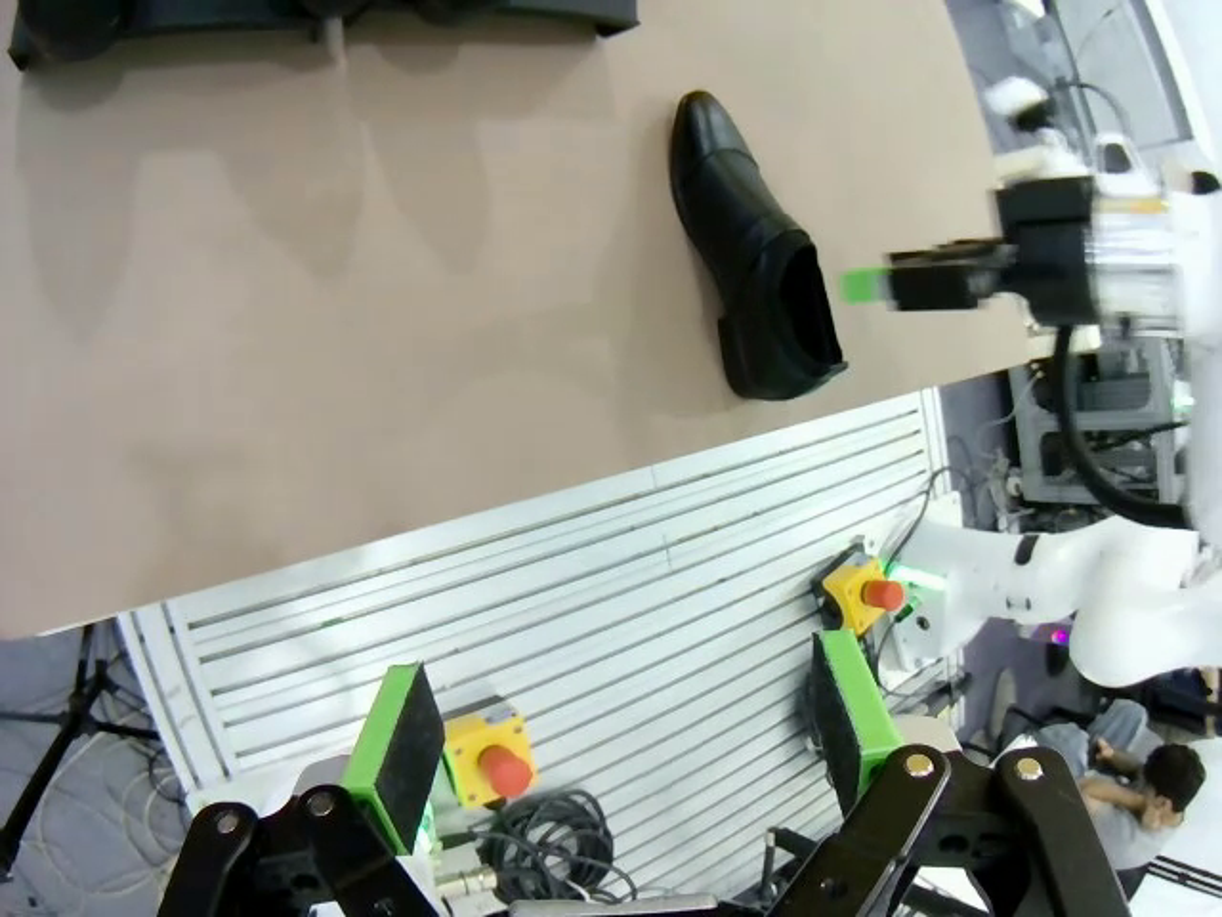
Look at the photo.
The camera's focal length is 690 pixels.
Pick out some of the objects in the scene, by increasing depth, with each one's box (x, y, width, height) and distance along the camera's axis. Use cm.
- black leather shoe: [670, 92, 176, 307], 52.1 cm
- coiled black cable: [474, 791, 164, 113], 63.8 cm
- black tripod: [0, 625, 158, 256], 81.3 cm

